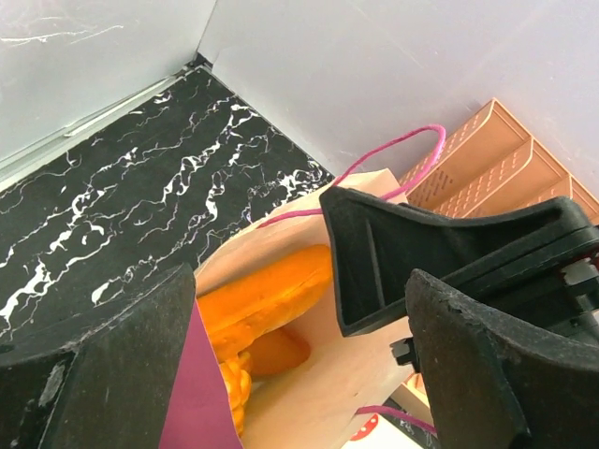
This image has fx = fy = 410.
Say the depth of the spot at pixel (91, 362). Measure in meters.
0.08

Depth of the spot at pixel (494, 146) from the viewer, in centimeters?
61

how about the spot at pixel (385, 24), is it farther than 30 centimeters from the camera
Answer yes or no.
Yes

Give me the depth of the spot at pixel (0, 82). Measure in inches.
15

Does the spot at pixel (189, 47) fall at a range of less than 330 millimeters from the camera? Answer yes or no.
No

